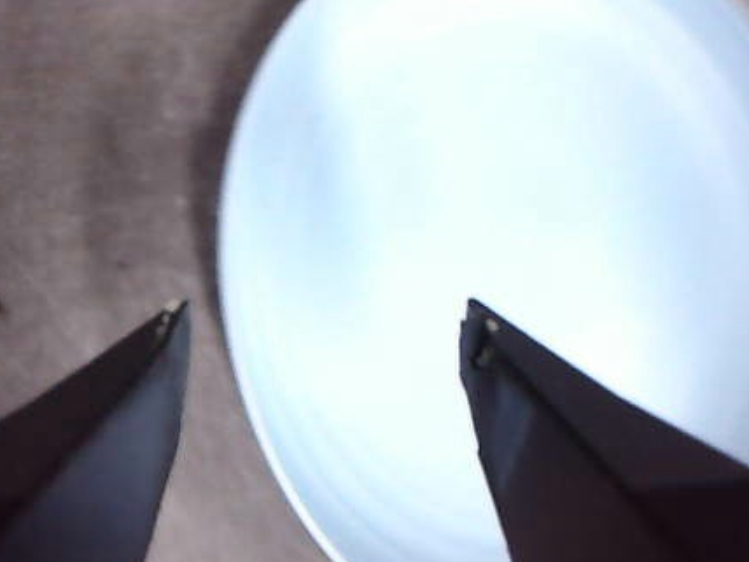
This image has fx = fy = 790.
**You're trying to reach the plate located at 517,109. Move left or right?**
right

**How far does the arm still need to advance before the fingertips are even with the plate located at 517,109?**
0.117 m

